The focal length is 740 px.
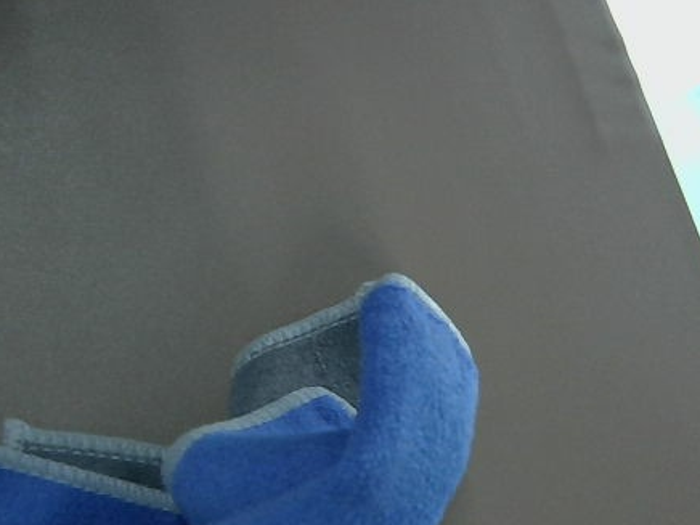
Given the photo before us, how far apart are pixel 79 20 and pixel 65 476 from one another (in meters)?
0.163

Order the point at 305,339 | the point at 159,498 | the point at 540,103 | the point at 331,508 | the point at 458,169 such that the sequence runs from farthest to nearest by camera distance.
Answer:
1. the point at 540,103
2. the point at 458,169
3. the point at 305,339
4. the point at 159,498
5. the point at 331,508

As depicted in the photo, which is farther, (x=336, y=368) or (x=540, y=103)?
(x=540, y=103)

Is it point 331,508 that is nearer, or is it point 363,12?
point 331,508

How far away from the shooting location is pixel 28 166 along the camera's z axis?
0.254 meters

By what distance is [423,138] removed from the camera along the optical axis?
303 millimetres

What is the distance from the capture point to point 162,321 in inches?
9.96

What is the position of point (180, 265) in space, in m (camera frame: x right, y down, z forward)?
(-0.060, 0.001, 0.260)

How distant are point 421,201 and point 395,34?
74 mm

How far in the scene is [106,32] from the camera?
0.905 feet

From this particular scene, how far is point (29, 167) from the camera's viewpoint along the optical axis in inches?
9.99

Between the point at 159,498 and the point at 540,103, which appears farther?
the point at 540,103

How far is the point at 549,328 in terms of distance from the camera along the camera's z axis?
297 millimetres

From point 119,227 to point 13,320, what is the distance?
4.7cm

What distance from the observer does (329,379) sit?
26.3cm

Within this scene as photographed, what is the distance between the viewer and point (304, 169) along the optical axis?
0.284 m

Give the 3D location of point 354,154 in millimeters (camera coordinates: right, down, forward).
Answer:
(2, -42, 292)

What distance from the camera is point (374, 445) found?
0.169m

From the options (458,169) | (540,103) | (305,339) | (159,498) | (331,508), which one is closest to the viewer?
(331,508)

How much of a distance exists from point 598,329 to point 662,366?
3.2 centimetres

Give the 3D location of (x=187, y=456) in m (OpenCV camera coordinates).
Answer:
(-0.046, 0.055, 0.207)
